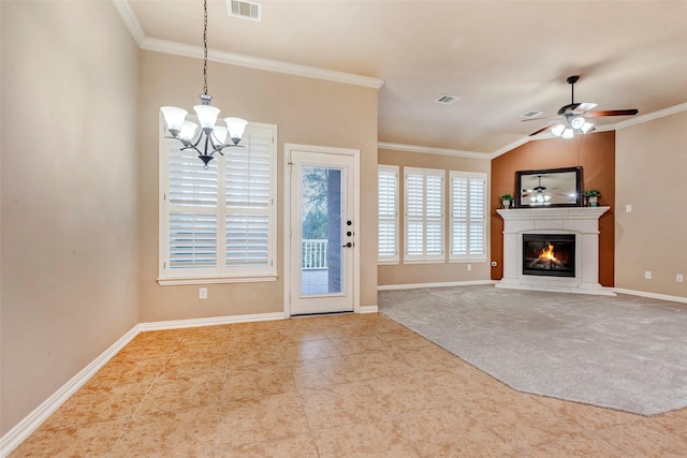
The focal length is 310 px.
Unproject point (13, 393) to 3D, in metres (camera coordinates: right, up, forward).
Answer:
(-1.77, -0.88, 1.65)

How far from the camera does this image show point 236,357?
9.04ft

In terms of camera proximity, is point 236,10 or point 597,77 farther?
point 597,77

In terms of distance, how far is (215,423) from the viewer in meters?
1.82

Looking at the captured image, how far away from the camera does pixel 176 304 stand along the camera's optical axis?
354 centimetres

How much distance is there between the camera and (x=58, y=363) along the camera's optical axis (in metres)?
2.04

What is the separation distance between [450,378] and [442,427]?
66 centimetres

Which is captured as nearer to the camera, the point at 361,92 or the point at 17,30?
the point at 17,30

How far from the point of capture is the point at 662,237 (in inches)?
203

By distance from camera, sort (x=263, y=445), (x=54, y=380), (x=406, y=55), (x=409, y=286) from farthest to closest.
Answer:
(x=409, y=286) > (x=406, y=55) > (x=54, y=380) > (x=263, y=445)

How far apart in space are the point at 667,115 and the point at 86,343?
839cm

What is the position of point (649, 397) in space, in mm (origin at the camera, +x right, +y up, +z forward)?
(2124, -1168, 2121)

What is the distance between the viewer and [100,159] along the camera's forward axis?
8.48ft

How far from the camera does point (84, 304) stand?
7.69 feet

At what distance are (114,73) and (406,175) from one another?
4828 millimetres

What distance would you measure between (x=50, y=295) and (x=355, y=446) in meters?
2.10

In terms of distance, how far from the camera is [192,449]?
62.6 inches

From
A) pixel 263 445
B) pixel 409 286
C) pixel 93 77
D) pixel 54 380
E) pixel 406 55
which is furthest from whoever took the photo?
pixel 409 286

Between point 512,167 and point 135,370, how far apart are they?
7138mm

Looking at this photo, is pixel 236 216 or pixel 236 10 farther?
pixel 236 216

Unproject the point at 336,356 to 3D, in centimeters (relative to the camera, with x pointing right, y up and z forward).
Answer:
(-6, -116, 279)

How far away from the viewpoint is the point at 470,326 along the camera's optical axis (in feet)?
12.1

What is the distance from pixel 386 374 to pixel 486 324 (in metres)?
1.98
